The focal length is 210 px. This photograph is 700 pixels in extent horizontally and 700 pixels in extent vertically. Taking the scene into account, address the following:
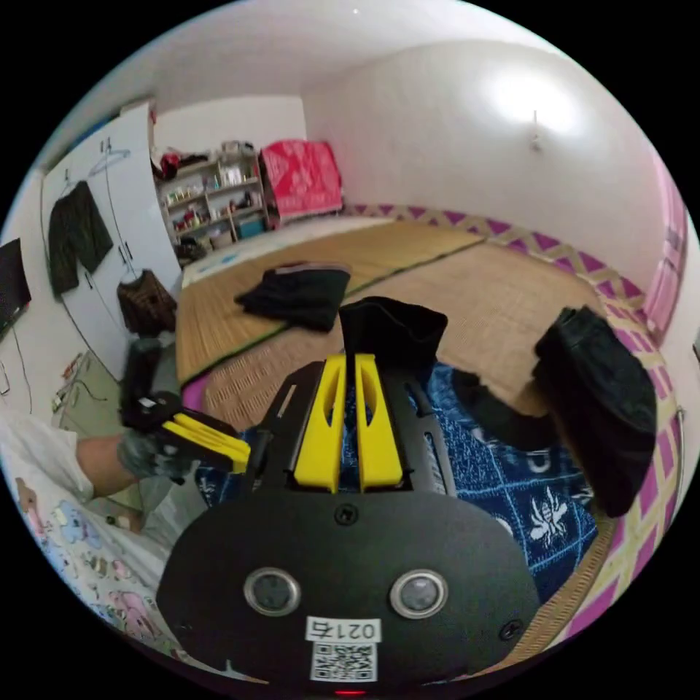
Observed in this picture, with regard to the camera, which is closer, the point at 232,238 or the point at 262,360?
the point at 262,360

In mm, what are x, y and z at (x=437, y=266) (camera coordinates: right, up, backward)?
(362, 373, -781)

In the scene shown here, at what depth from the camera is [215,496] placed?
231mm

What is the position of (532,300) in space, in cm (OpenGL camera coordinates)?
(66.9, 20.4, -57.4)

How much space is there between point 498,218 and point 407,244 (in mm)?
956

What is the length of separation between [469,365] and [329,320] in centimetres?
33.1

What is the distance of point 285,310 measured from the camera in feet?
1.72

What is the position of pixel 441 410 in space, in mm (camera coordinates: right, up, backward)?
(144, -88, -308)

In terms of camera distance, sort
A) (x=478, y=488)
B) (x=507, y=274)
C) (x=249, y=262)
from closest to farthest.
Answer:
(x=478, y=488)
(x=507, y=274)
(x=249, y=262)

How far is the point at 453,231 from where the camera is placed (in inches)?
53.58

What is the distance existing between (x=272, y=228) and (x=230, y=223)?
1.635 ft

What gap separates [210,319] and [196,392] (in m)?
0.33

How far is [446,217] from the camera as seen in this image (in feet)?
4.76

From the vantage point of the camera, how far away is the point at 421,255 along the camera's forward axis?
87.5cm

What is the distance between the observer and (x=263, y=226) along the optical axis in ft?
6.74

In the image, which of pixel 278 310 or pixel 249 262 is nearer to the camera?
pixel 278 310

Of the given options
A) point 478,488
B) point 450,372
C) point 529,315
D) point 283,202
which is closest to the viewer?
point 478,488

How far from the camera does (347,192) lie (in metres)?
2.02

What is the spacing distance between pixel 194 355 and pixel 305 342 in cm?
31.9

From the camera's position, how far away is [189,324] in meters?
0.59

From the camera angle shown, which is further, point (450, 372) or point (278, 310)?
point (278, 310)

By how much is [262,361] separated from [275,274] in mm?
365

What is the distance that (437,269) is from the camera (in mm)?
750
